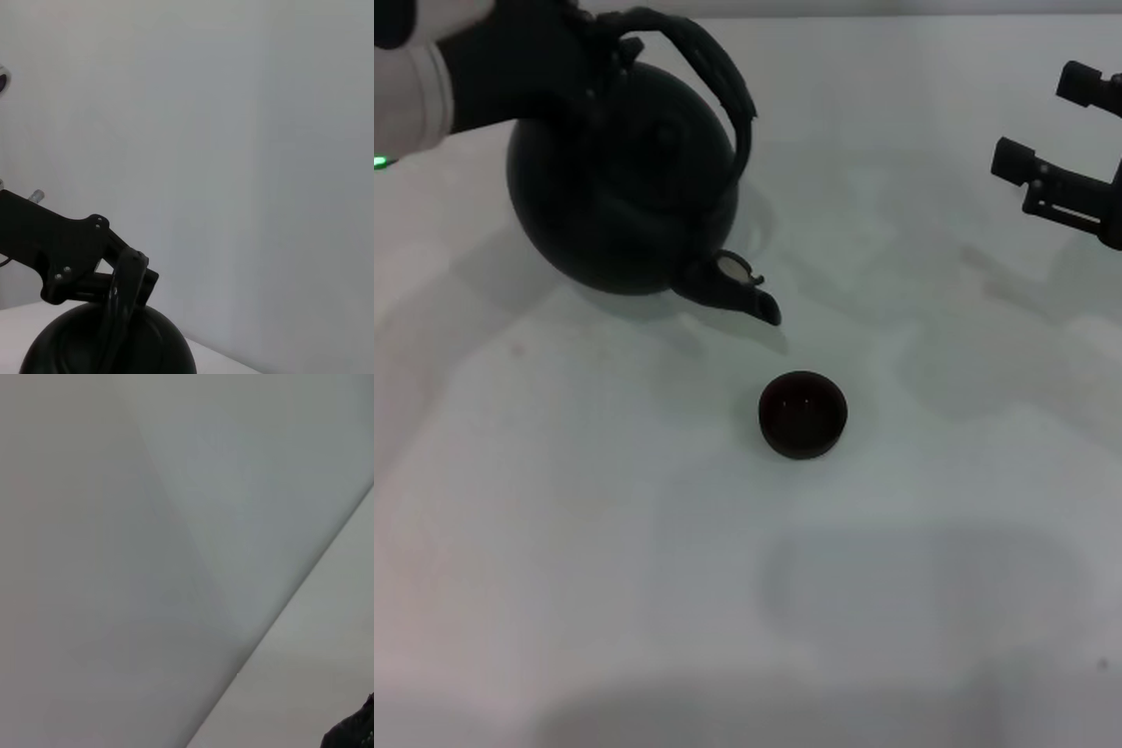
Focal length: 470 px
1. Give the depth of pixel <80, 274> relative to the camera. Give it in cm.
34.0 centimetres
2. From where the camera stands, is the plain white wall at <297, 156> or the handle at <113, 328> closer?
the handle
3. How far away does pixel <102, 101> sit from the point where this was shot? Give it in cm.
73.5 centimetres
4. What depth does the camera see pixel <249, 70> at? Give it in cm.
51.8 centimetres
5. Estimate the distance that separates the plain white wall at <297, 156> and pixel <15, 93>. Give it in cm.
67.4 centimetres
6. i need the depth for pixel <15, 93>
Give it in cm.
95.7 centimetres
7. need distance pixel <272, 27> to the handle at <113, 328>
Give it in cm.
34.0 centimetres
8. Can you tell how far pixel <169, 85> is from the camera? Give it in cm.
61.7 centimetres
